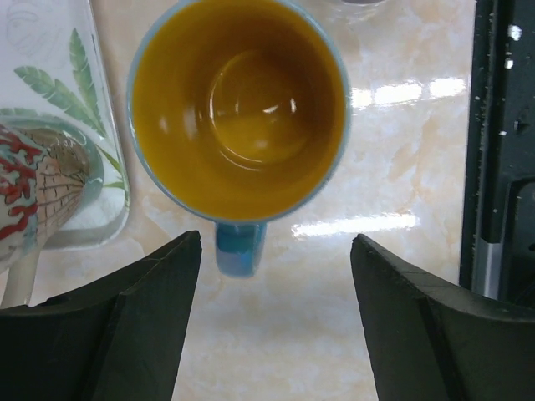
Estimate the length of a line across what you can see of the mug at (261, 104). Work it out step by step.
True size ≈ 8.2 cm
Opposite edges: (155, 183), (335, 49)
Size in the image = sqrt((335 - 155)^2 + (183 - 49)^2) = 224 px
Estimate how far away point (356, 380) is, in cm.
29.5
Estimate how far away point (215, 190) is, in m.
0.150
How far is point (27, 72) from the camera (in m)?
0.226
